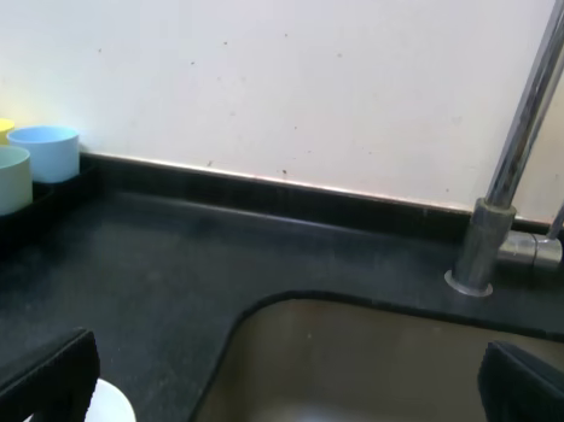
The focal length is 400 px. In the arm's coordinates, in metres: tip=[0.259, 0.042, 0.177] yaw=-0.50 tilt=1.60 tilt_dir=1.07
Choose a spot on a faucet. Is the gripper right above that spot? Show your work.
Faucet: at (494, 242)
Spot straight below the gripper: below the picture
Gap right in the picture ≈ 0.198 m
Gap up in the picture ≈ 0.259 m
Picture right, in the arm's axes = (cos(yaw), sin(yaw)) = (cos(-0.50), sin(-0.50)) = (0.878, -0.479)
Picture up, in the arm's axes = (-sin(yaw), cos(yaw)) = (0.479, 0.878)
Move = gap right * picture right + gap up * picture up = 0.198 * (0.878, -0.479) + 0.259 * (0.479, 0.878) = (0.298, 0.133) m
Target = tip + move = (0.259, 0.042) + (0.298, 0.133) = (0.557, 0.175) m
Distance to move = sqrt(0.298^2 + 0.133^2) = 0.326 m
Lined up (within 0.02 m)? 0.326 >= 0.02, so no
